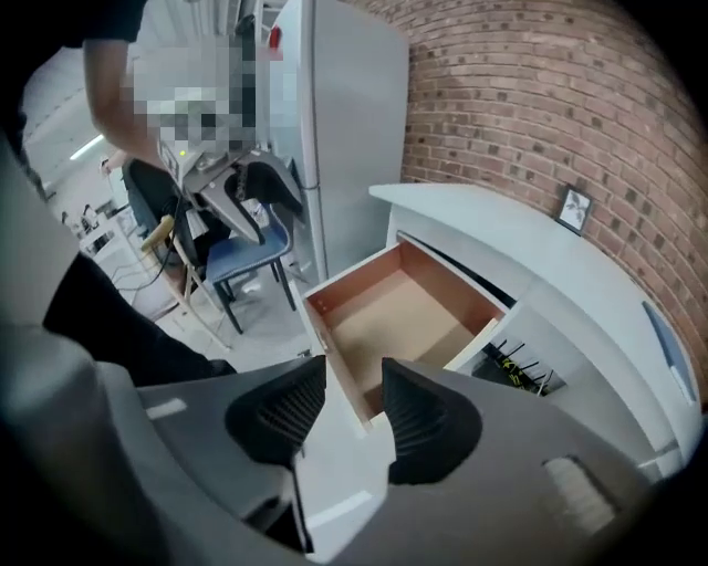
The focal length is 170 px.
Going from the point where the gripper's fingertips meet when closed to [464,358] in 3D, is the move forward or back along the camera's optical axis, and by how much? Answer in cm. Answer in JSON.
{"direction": "forward", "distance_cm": 12.3}

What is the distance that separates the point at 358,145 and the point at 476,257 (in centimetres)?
64.2

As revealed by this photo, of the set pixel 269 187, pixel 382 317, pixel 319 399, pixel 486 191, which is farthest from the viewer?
pixel 486 191

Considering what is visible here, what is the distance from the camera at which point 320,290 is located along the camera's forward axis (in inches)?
15.36

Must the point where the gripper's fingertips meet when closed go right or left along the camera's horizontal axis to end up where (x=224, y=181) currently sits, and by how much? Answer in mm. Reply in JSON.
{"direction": "left", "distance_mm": 137}

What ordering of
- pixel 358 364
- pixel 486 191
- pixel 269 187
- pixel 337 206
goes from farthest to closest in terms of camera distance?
pixel 337 206
pixel 486 191
pixel 358 364
pixel 269 187

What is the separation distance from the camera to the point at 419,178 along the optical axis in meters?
0.794

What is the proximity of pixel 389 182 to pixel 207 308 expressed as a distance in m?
1.417

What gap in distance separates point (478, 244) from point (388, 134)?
721mm

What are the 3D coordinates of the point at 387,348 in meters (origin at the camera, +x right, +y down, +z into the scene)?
(0.077, 0.164, 0.357)

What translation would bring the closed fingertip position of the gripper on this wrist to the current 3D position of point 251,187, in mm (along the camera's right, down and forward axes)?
(-135, -178, 90)

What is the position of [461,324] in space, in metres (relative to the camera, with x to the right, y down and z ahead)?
(0.259, 0.115, 0.352)

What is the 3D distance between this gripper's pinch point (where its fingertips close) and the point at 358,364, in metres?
0.279

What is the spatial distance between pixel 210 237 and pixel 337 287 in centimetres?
92.2

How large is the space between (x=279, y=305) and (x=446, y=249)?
992mm

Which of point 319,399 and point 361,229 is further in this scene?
point 361,229

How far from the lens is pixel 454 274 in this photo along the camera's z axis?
305 mm

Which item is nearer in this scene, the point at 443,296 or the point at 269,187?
the point at 269,187

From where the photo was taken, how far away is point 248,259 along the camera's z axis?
2.208ft

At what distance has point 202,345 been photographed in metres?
0.747

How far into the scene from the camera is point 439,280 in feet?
1.176

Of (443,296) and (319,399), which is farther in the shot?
(443,296)

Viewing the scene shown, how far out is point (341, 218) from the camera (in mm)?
757

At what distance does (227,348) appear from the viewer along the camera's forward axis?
2.411 feet

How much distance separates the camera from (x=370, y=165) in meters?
0.677

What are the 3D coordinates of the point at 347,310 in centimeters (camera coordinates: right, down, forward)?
(-1.5, 9.1, 44.8)

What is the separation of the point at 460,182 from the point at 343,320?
77.8cm
